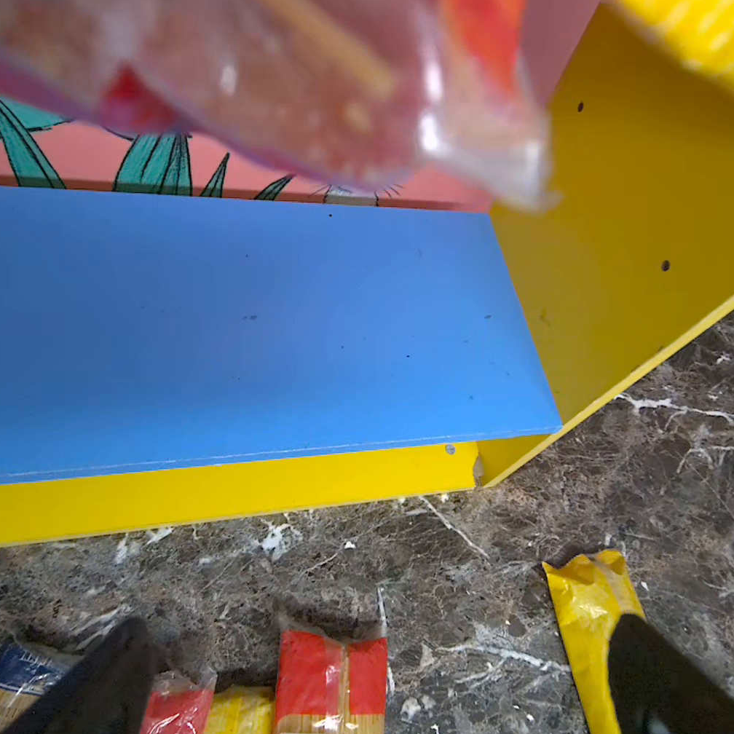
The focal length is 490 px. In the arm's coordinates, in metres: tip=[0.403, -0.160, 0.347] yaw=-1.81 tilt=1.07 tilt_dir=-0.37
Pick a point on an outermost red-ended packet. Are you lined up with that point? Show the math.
Outermost red-ended packet: pixel (330, 693)
Spot straight below the gripper: (272, 691)
Error right in the picture ≈ 0.038 m
Error up in the picture ≈ -0.002 m
Picture right, in the arm's axes = (cos(yaw), sin(yaw)) = (cos(-1.81), sin(-1.81)) = (-0.237, -0.972)
Picture up, in the arm's axes = (-sin(yaw), cos(yaw)) = (0.972, -0.237)
Move = error right × picture right + error up × picture up = 0.038 × (-0.237, -0.972) + (-0.002) × (0.972, -0.237) = (-0.011, -0.036) m
Goal = tip + move = (0.403, -0.160) + (-0.011, -0.036) = (0.392, -0.196) m
Distance to move = √((-0.011)² + (-0.036)²) = 0.038 m
Lined up (within 0.02 m)? 0.038 ≥ 0.02, so no
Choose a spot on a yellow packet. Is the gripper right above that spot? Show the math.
Yellow packet: pixel (592, 590)
Spot straight below the gripper: (272, 691)
Error right in the picture ≈ 0.265 m
Error up in the picture ≈ 0.071 m
Picture right, in the arm's axes = (cos(yaw), sin(yaw)) = (cos(-1.81), sin(-1.81)) = (-0.237, -0.972)
Picture up, in the arm's axes = (-sin(yaw), cos(yaw)) = (0.972, -0.237)
Move = error right × picture right + error up × picture up = 0.265 × (-0.237, -0.972) + 0.071 × (0.972, -0.237) = (0.006, -0.274) m
Goal = tip + move = (0.403, -0.160) + (0.006, -0.274) = (0.409, -0.434) m
Distance to move = √(0.006² + (-0.274)²) = 0.274 m
Lined up (within 0.02 m)? 0.274 ≥ 0.02, so no
